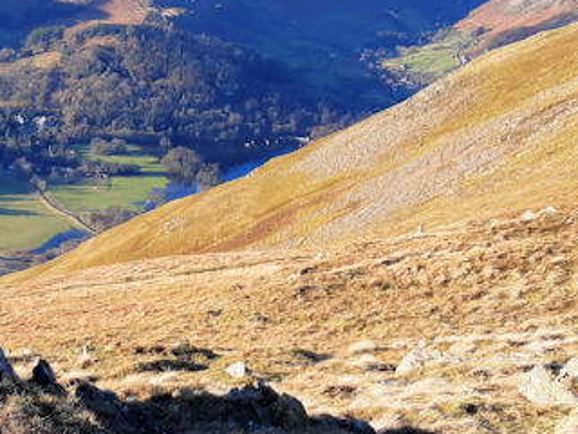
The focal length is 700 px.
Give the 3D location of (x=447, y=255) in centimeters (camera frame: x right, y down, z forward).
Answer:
(966, 248, 4717)

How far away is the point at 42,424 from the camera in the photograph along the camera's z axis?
17.1m

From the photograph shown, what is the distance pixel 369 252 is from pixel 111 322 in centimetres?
1985

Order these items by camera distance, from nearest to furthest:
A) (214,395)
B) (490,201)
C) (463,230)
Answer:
(214,395), (463,230), (490,201)

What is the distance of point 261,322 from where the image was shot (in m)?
43.5

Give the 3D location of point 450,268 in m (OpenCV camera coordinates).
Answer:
(9.51, 3.16, 45.40)

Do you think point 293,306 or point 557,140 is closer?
point 293,306

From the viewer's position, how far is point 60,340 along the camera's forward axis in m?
44.3

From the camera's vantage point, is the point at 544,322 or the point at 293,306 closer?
the point at 544,322

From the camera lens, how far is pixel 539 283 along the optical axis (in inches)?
1638

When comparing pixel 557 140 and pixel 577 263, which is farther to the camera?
pixel 557 140

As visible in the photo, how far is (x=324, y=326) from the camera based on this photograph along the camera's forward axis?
42.1 metres

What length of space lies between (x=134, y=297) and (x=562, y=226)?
3185 centimetres

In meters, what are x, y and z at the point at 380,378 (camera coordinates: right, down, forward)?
(3.77, 7.10, 32.04)

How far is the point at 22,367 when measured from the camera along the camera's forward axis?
1003 inches

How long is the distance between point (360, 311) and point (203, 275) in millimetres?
23072

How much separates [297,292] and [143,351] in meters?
13.1

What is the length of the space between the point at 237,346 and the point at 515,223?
22.5 meters

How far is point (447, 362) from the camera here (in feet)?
107

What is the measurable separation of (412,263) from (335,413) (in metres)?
21.1

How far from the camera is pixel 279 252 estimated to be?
2816 inches

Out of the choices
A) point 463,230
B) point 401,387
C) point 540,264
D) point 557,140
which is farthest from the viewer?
point 557,140

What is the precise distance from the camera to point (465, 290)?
42521 millimetres
